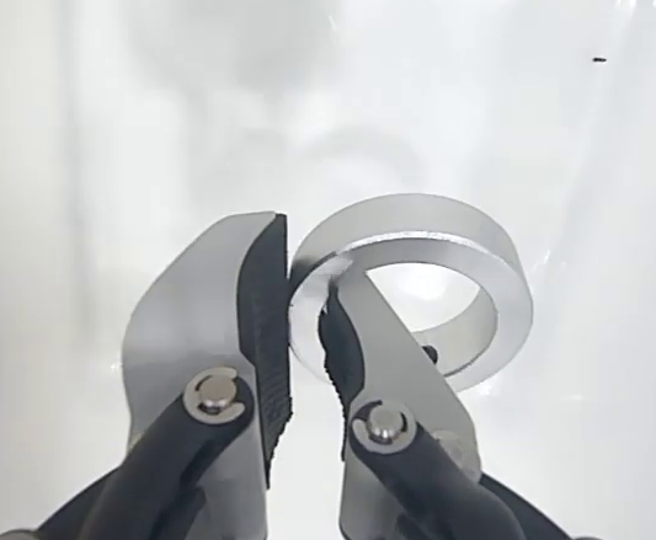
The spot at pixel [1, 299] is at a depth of 9 inches.
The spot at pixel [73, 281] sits 8 inches from the camera.
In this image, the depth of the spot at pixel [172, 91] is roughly 7 inches.
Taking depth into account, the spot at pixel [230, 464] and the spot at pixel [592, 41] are 7 inches apart.
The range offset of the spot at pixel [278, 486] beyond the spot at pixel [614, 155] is 2 inches.
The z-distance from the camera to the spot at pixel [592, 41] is 8 inches.
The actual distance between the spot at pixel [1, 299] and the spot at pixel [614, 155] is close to 9 inches.
